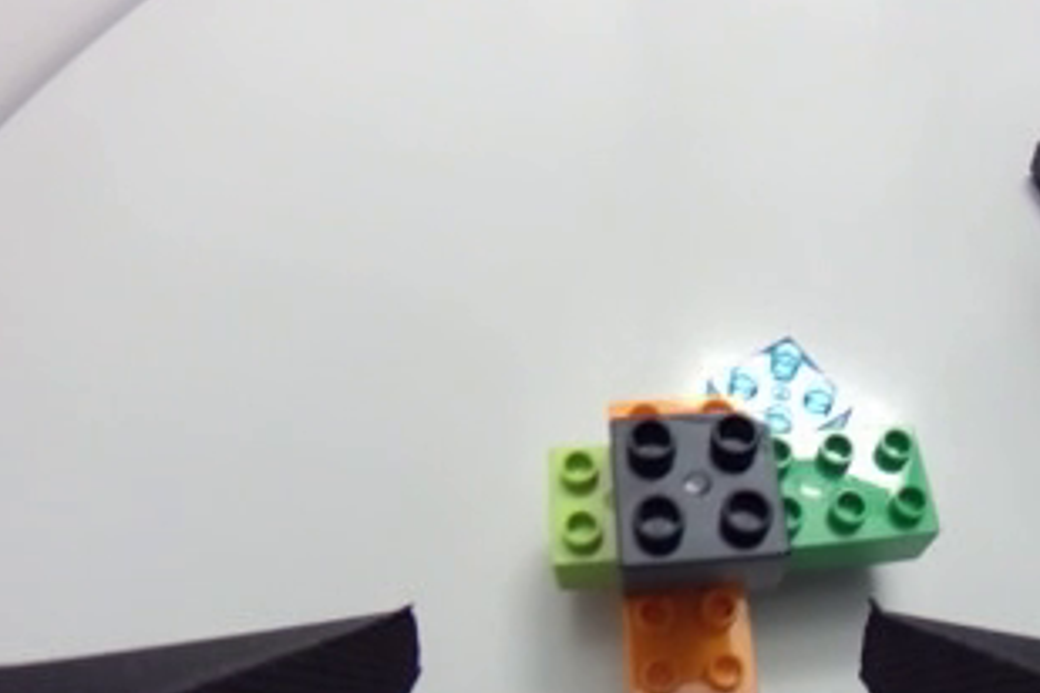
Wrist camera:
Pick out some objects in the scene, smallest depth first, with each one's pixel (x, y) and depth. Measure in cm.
- lime green toy brick: [849, 499]; 18.1 cm
- lime green toy brick: [580, 479]; 18.4 cm
- clear blue toy brick: [779, 381]; 22.1 cm

